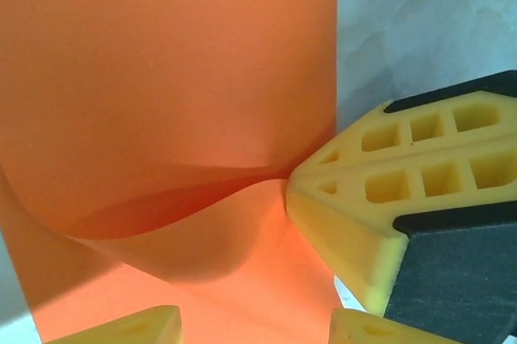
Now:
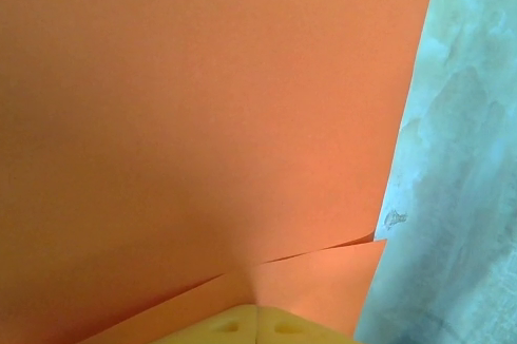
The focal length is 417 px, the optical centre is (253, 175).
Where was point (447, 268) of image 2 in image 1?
hidden
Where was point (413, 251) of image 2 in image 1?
hidden
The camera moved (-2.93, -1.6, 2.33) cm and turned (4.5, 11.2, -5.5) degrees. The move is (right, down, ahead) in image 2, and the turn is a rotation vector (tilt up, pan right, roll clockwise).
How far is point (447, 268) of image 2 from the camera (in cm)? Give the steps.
Match in image 1: hidden, so can't triangulate
Depth: about 17.6 cm
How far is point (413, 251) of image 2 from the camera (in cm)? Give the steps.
Match in image 1: hidden, so can't triangulate
Depth: about 14.5 cm
